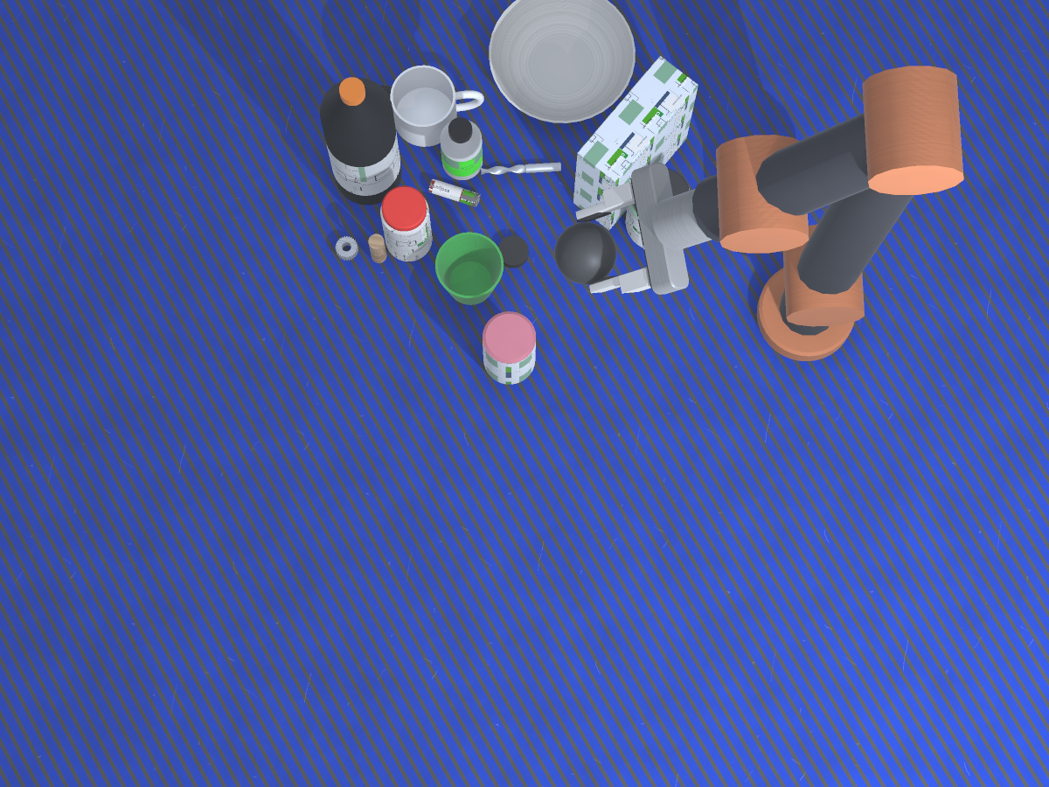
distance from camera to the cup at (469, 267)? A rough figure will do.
3.0 metres
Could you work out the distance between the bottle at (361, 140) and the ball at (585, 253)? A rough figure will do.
0.3 metres
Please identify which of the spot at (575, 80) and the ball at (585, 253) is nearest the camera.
The ball at (585, 253)
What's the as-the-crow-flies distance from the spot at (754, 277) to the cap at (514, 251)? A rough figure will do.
0.3 metres
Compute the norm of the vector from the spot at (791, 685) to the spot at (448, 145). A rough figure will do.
0.8 metres
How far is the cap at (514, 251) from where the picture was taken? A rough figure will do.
3.0 metres
